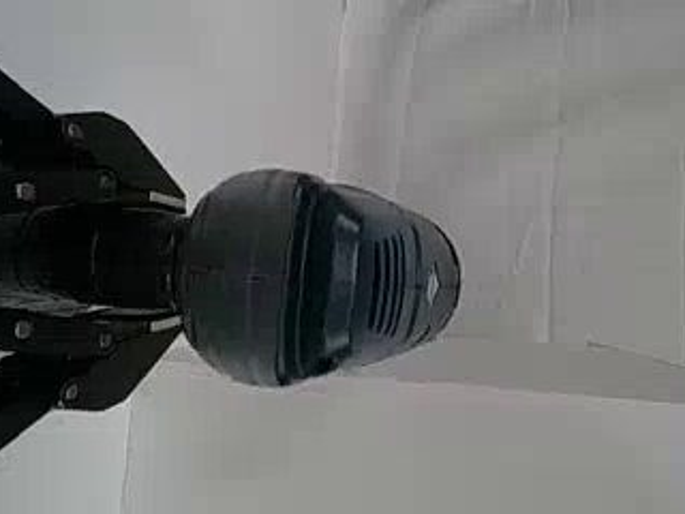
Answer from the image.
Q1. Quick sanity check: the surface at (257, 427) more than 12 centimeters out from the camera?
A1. Yes.

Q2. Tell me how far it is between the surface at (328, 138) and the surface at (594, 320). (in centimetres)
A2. 56.7 centimeters.

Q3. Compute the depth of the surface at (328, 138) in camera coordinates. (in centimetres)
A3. 82.1 centimeters.

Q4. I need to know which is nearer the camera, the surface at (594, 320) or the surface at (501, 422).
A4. The surface at (501, 422).

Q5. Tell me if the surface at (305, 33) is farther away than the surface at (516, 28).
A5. No.

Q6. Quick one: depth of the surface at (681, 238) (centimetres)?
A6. 77.3 centimeters.

